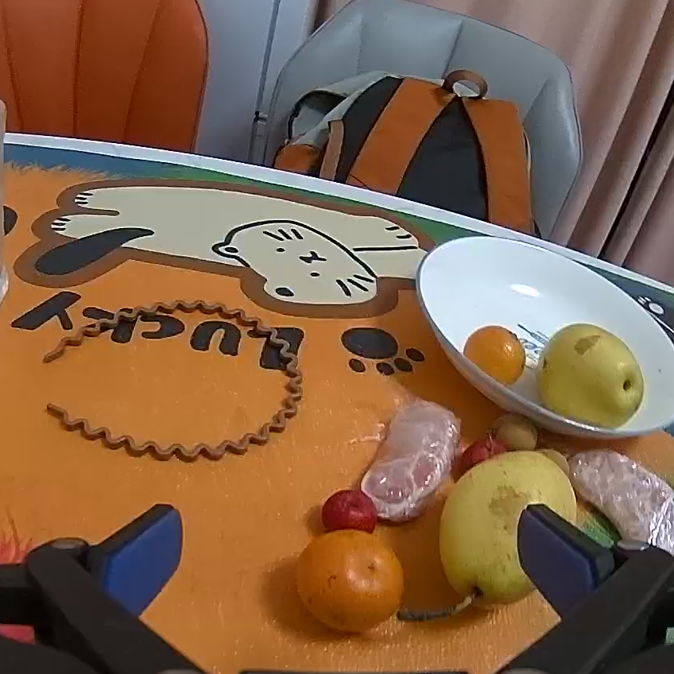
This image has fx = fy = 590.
Q1. Width of the small orange at 347,571 please. Give it in centimeters.
A1. 4.2

Q2. Quick one: the backpack or the red fruit at 347,510, which is farther out from the camera?
A2. backpack

